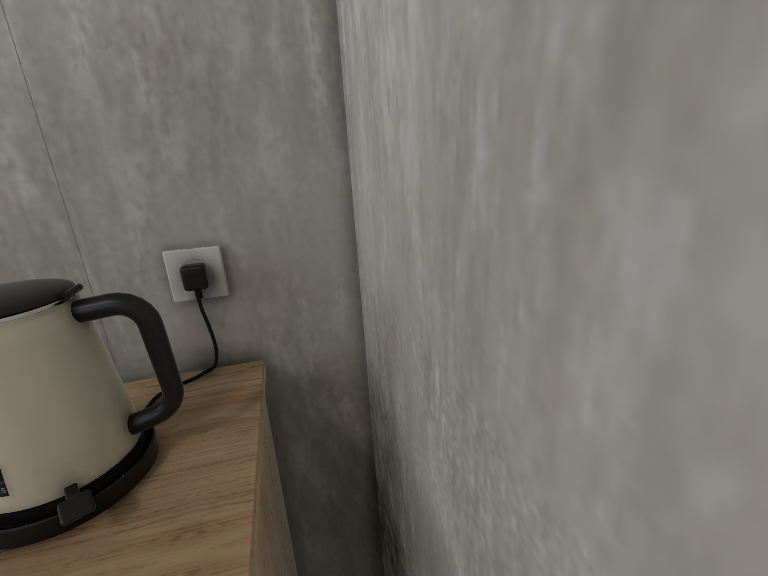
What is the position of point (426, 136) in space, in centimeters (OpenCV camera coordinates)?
(3.2, -11.5, 30.7)

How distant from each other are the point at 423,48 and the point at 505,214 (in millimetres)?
158

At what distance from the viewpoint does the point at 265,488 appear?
1.847 ft

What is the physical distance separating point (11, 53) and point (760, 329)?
0.762 metres

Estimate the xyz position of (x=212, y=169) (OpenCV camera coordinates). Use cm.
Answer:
(-25.7, -17.8, 60.6)

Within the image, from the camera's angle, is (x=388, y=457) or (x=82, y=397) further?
(x=388, y=457)

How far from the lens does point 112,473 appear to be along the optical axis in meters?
0.423

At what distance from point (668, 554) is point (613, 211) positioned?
0.393 ft

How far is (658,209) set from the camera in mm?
125

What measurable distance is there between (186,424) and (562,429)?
504 millimetres

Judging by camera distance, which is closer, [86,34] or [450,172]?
[450,172]

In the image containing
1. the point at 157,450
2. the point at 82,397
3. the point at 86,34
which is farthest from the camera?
the point at 86,34

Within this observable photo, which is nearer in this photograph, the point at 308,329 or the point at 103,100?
the point at 103,100

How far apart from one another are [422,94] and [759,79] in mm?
237

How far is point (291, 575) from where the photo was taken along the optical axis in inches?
29.14

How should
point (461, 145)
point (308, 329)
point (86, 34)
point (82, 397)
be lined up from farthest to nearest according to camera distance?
point (308, 329)
point (86, 34)
point (82, 397)
point (461, 145)

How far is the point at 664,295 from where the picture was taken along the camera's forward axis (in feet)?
0.416

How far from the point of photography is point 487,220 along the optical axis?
0.232 metres

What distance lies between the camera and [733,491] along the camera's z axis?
11.4 cm

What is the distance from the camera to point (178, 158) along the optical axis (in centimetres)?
59.1

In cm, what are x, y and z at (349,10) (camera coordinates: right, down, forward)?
(-4.3, -34.6, 50.4)

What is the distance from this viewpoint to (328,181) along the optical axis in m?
0.652

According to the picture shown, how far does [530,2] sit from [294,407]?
2.371 ft
